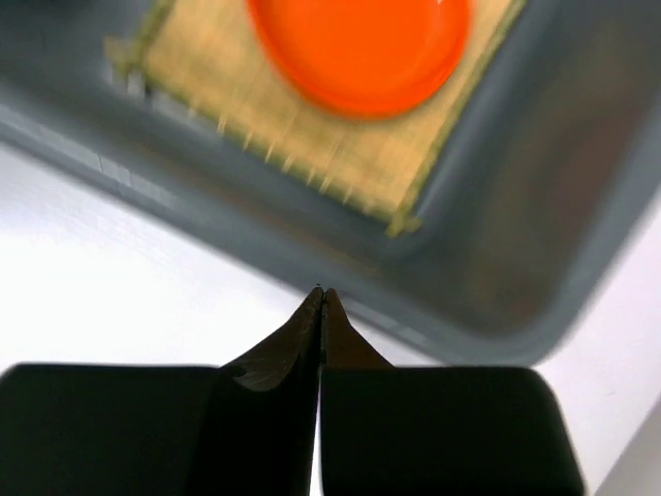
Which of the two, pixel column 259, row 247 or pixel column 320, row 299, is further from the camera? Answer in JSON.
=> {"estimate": "pixel column 259, row 247"}
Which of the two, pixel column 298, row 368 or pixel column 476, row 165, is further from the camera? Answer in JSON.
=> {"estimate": "pixel column 476, row 165"}
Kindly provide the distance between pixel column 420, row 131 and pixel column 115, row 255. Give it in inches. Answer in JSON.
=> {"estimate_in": 9.5}
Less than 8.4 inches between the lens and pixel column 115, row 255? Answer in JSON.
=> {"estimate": false}
